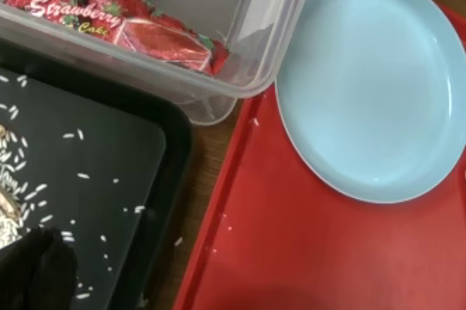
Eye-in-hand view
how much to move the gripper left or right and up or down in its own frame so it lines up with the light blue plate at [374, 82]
right 67 mm, down 89 mm
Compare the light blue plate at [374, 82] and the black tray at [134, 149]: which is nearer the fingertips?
the black tray
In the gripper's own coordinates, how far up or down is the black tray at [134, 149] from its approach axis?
down 95 mm
